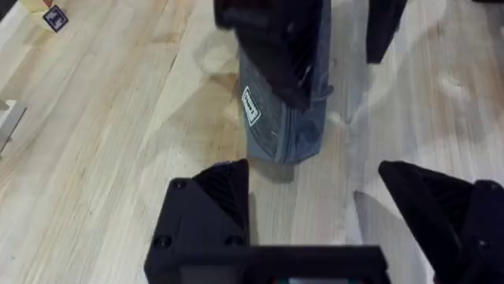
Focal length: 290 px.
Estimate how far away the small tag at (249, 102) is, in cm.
30.6
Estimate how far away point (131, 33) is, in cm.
41.7
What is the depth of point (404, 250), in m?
0.254
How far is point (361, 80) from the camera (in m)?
0.341
